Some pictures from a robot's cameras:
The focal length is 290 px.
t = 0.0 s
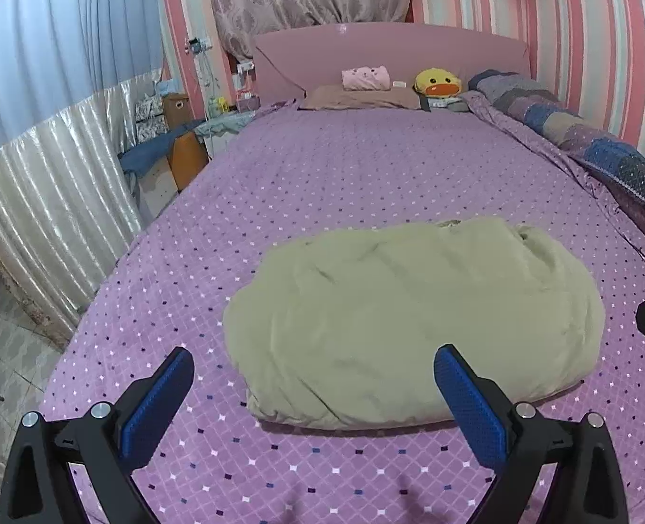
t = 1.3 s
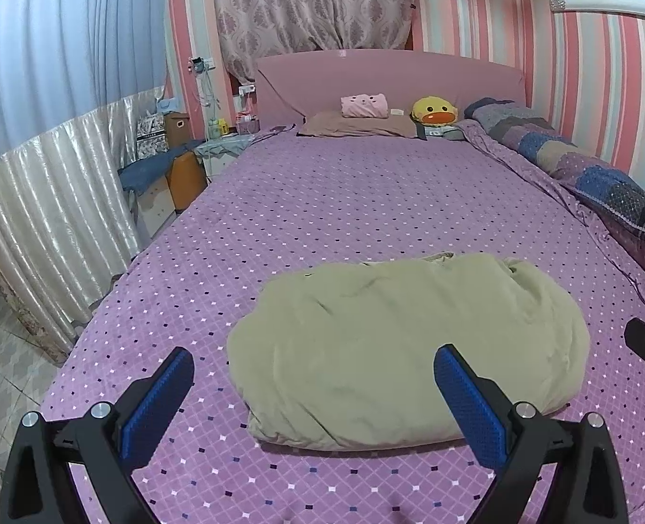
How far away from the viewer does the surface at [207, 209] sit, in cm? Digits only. 90.1
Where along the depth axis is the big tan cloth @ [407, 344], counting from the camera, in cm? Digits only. 30.8
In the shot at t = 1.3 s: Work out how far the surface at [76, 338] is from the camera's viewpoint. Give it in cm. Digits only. 105.2
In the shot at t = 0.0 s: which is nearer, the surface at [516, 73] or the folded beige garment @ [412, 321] folded beige garment @ [412, 321]
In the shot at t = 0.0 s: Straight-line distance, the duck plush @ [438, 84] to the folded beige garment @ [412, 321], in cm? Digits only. 173.9
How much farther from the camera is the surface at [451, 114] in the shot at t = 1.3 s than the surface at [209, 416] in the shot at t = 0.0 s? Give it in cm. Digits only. 123.1
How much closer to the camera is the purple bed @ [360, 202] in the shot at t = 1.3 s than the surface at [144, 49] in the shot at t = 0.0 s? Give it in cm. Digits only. 63.2
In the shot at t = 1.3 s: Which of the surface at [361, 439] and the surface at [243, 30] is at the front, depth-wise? surface at [361, 439]
